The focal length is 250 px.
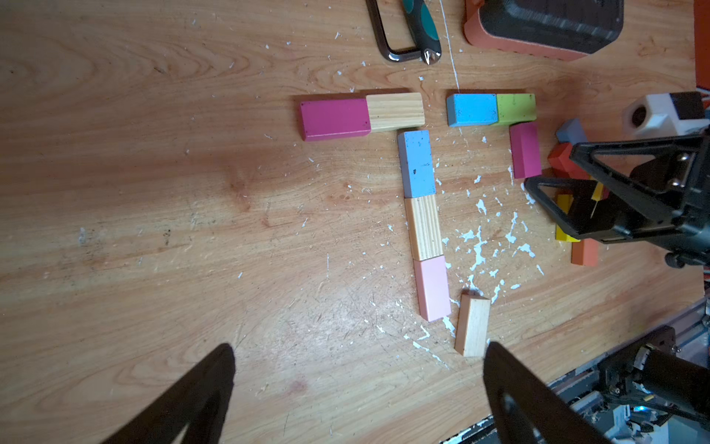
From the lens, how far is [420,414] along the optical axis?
0.269 m

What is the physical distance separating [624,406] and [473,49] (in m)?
0.553

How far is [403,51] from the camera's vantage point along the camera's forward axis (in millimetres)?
246

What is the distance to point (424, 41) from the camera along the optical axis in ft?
0.798

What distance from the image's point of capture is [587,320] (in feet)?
1.178

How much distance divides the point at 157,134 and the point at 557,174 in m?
0.438

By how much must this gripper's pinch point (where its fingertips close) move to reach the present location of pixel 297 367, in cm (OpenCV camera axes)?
(-5.5, 7.8, 12.8)

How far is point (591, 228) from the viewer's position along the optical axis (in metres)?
0.286

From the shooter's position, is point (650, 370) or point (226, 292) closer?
point (226, 292)

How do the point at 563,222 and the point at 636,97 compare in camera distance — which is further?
the point at 636,97

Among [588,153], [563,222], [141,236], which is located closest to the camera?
[141,236]

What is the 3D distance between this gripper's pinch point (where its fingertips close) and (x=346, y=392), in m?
0.182

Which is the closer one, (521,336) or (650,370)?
(521,336)

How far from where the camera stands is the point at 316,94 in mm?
224

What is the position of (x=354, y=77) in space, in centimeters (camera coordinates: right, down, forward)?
(-0.4, -12.1, 23.5)

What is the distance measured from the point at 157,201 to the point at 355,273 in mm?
169

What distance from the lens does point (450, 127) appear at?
0.273 meters

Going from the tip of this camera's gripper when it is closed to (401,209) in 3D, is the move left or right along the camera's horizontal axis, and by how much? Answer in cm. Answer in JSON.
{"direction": "right", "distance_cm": 4.3}

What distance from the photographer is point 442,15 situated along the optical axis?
266mm

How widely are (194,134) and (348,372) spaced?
238 mm

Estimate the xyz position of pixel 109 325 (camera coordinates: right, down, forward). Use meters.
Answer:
(-0.179, 0.074, 0.178)

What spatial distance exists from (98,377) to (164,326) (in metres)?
0.049

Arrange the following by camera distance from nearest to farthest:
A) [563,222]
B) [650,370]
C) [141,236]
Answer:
1. [141,236]
2. [563,222]
3. [650,370]

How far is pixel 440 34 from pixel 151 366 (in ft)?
1.262

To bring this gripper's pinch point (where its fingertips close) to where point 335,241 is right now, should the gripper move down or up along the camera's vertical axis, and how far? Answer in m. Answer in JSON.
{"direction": "up", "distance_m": 0.027}

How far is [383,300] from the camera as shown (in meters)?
0.251

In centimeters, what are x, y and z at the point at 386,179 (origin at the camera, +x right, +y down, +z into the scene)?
(2.8, -3.3, 24.9)
